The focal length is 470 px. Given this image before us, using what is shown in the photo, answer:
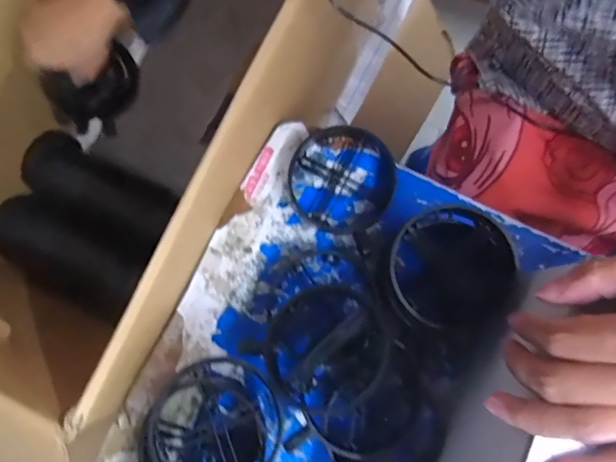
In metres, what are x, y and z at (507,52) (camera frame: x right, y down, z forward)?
(0.212, -0.190, 0.505)

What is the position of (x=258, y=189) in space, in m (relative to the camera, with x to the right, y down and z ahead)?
(-0.048, -0.040, 0.460)

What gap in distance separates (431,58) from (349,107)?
0.890 feet

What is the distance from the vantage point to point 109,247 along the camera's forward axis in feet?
2.373

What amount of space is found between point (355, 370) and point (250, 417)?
10.7 cm

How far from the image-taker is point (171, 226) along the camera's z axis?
0.383 m

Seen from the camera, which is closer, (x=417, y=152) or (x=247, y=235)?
(x=247, y=235)

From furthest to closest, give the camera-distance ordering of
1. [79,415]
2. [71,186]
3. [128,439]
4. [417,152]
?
[417,152] > [71,186] > [128,439] > [79,415]

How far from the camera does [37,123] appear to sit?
0.706 meters

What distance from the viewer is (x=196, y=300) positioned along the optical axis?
443 mm

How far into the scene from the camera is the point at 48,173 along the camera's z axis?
746 mm

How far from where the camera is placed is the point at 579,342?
0.251 metres

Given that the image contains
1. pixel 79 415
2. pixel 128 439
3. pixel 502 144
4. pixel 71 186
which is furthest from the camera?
pixel 71 186

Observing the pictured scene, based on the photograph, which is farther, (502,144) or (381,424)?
(502,144)

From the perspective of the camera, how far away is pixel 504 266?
1.225 ft

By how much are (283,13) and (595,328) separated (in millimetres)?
326

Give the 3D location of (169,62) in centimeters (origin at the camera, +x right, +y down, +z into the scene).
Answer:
(-25.5, -30.9, 87.3)

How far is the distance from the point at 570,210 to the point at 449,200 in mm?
149

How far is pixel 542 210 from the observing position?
0.492m

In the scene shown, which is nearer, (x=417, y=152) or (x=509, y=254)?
(x=509, y=254)

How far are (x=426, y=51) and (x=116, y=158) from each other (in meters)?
0.623

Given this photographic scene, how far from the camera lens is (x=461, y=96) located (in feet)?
1.746

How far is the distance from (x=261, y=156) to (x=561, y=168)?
1.030ft
